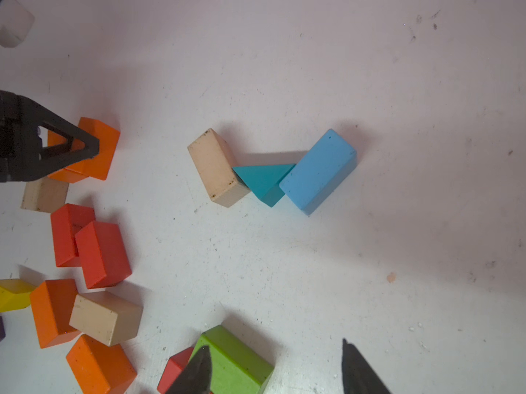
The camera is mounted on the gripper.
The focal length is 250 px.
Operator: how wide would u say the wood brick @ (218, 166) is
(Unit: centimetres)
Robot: 3.3cm
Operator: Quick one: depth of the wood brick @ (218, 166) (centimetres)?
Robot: 21.6cm
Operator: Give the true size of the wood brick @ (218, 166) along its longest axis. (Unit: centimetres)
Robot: 6.6cm
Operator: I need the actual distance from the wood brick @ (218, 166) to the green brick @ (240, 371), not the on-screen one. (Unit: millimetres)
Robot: 155mm
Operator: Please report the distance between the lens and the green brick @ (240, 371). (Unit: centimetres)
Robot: 18.5cm
